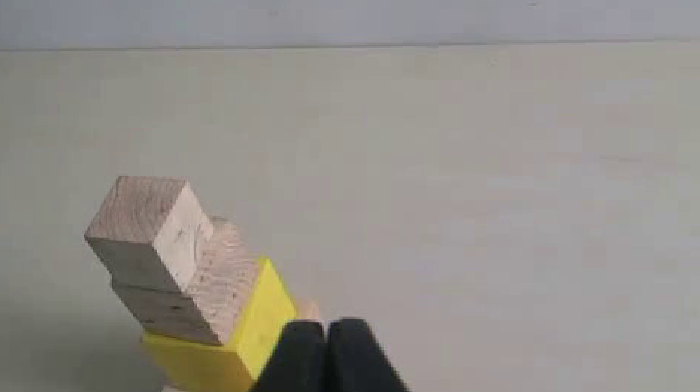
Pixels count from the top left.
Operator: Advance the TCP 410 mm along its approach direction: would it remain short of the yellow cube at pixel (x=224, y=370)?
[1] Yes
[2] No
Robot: 2
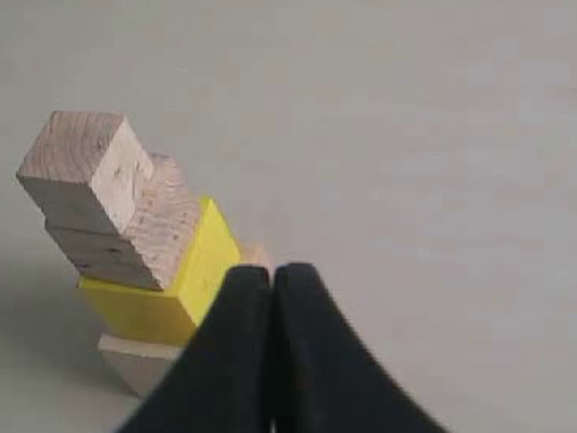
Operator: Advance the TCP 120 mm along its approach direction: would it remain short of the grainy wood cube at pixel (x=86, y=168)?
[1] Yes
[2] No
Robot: 1
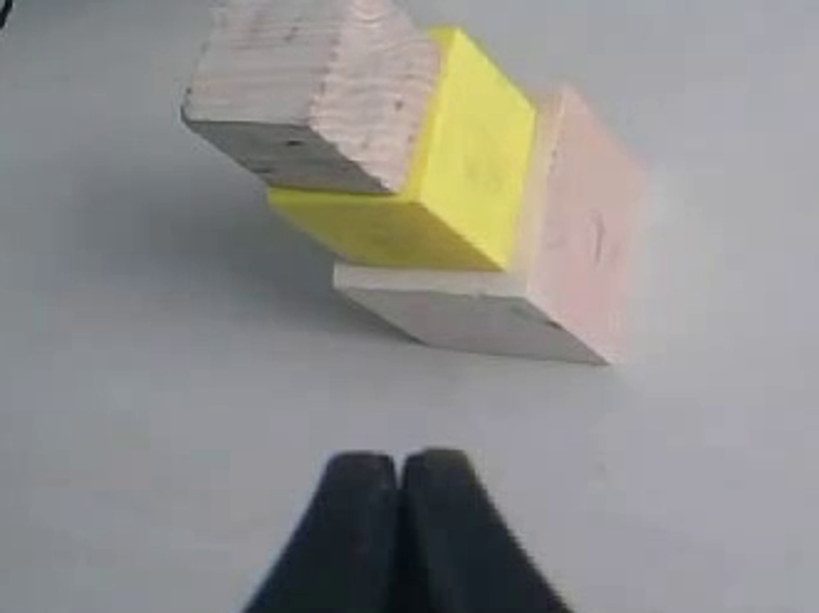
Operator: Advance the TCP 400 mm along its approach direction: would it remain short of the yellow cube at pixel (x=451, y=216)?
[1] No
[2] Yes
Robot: 1
